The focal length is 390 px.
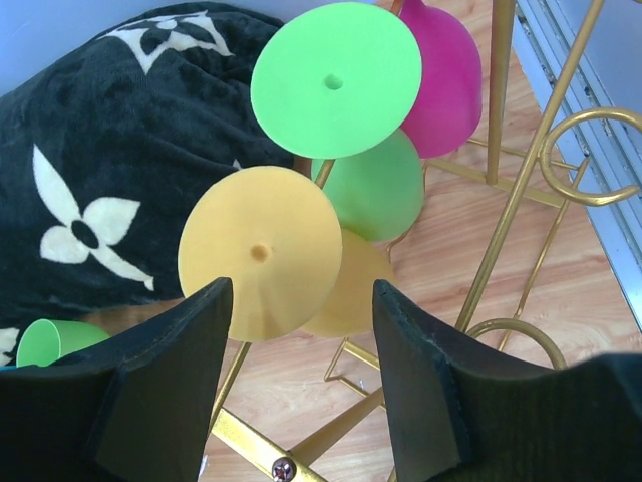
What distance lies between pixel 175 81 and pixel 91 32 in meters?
0.241

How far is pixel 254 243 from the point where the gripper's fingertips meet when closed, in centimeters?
3.2

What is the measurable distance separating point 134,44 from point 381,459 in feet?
1.786

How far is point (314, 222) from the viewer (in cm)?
16.0

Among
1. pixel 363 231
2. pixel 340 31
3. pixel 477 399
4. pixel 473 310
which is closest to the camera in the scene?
pixel 477 399

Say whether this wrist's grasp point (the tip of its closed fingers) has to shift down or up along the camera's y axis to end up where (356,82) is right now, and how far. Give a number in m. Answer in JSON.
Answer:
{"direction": "up", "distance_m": 0.086}

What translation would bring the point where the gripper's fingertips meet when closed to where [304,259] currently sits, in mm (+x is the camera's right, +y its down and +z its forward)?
(1, -11, 9)

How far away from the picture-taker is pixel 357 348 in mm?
485

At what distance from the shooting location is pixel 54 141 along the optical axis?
15.98 inches

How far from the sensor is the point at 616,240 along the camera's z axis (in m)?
0.414

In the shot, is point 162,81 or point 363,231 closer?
point 363,231

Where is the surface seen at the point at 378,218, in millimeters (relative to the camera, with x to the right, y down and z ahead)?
(42, -14, 270)

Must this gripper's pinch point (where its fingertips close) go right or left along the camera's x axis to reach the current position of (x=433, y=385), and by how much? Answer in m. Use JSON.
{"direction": "right", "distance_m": 0.028}

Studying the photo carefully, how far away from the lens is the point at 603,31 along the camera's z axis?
440 millimetres

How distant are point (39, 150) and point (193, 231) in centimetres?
35.0

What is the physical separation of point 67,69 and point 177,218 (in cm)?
21.0

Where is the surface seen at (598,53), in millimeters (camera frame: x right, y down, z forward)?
(333, -219, 458)

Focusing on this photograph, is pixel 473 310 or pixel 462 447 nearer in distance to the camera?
pixel 462 447

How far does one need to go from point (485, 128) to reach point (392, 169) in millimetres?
295

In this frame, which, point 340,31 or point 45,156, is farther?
point 45,156

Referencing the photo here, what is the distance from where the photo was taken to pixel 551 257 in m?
0.423

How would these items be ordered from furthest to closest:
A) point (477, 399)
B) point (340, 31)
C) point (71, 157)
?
point (71, 157)
point (340, 31)
point (477, 399)

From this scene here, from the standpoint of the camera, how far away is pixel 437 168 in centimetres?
49.3

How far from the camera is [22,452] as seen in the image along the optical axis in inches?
1.91

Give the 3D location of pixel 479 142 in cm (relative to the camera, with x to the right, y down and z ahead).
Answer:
(19.8, -11.8, 47.6)

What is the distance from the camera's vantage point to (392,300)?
117 mm

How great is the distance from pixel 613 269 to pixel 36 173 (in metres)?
0.621
